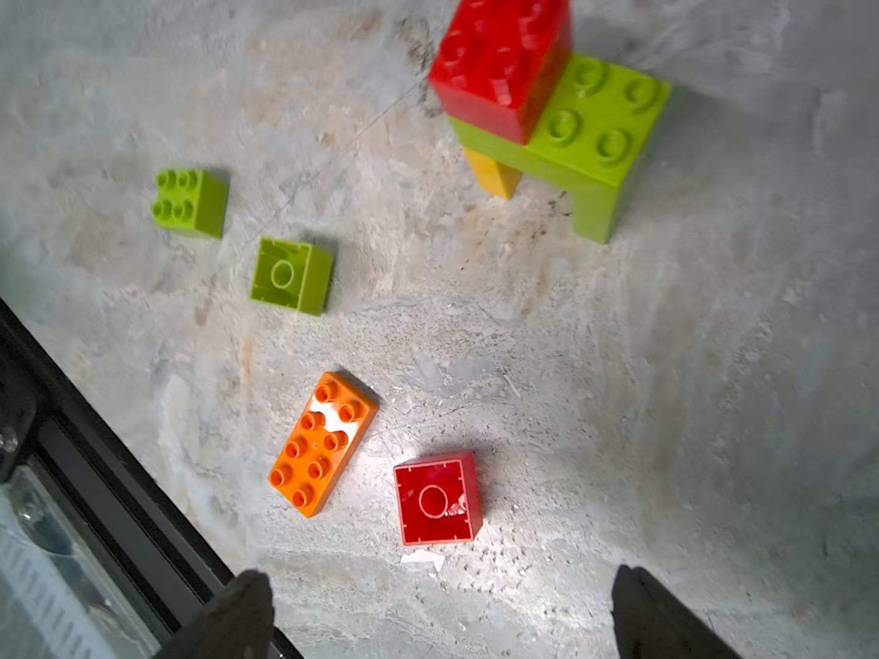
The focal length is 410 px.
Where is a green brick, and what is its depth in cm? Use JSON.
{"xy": [291, 278], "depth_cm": 20.2}
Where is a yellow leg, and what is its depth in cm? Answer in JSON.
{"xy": [497, 177], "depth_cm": 17.0}
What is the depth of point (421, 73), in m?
0.204
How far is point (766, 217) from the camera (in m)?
0.158
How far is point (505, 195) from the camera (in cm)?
18.4
